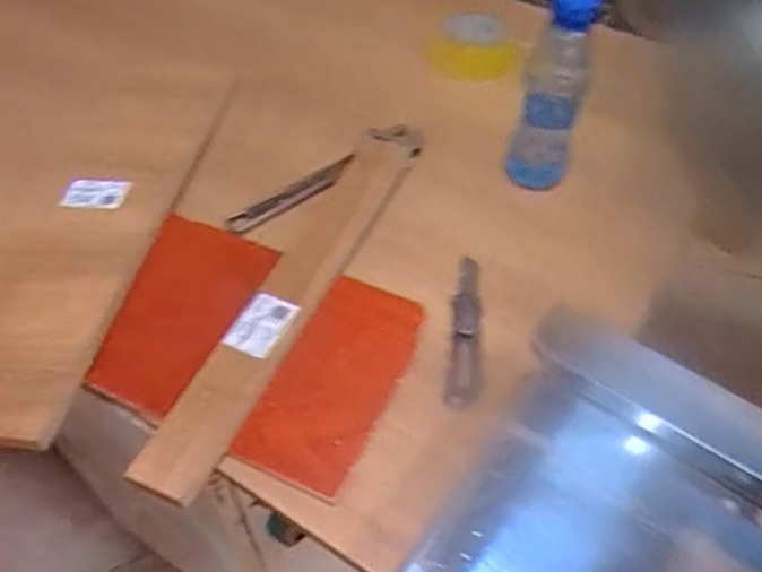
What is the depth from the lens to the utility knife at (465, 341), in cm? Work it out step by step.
Edges: (472, 258), (461, 406)
True size across the line of sight ≈ 13.5 cm
Apparent size = sqrt((472 - 461)^2 + (406 - 258)^2) = 148 px
Focal length ≈ 670 px
Distance from the camera = focal length * true size / apparent size = 670 * 13.5 / 148 = 61.1 cm
